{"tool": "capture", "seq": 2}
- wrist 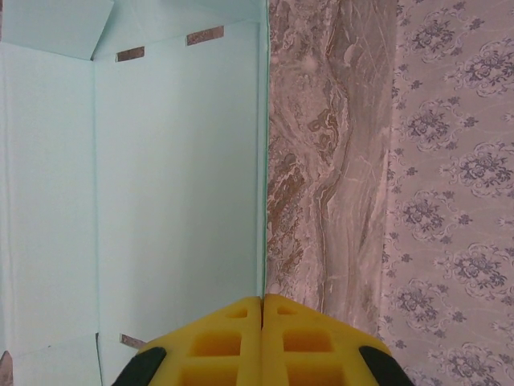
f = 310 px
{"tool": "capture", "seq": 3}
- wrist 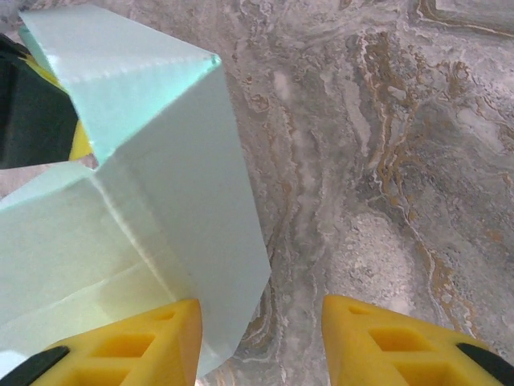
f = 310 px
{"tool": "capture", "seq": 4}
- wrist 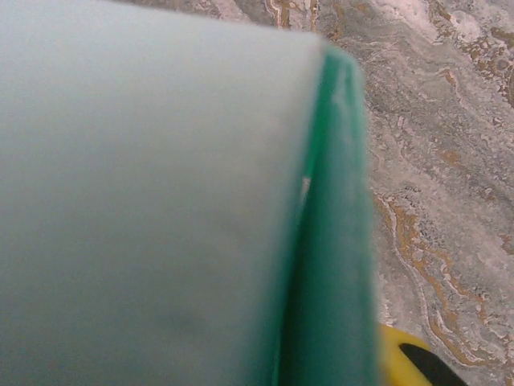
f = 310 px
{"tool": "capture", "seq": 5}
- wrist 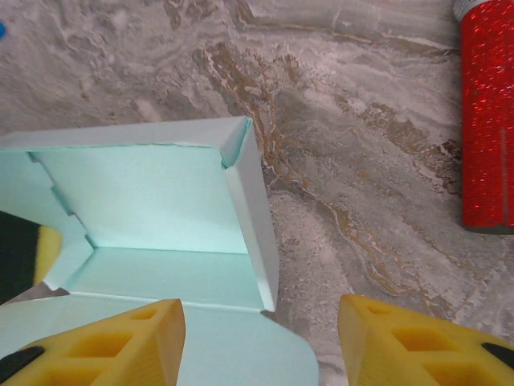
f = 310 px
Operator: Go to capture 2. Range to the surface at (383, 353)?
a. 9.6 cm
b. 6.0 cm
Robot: b.
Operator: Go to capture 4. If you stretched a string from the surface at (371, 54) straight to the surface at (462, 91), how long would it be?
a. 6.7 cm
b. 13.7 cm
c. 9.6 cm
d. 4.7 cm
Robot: d.
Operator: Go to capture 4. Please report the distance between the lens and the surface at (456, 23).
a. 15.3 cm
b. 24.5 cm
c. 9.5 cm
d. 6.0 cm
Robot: a.
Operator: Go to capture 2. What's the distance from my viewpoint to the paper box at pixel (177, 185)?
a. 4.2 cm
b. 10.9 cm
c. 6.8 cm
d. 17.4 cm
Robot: d.
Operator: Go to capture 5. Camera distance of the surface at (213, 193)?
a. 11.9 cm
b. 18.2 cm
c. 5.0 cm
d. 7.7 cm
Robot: b.
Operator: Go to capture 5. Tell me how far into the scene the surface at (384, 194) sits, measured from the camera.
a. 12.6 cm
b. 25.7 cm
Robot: b.
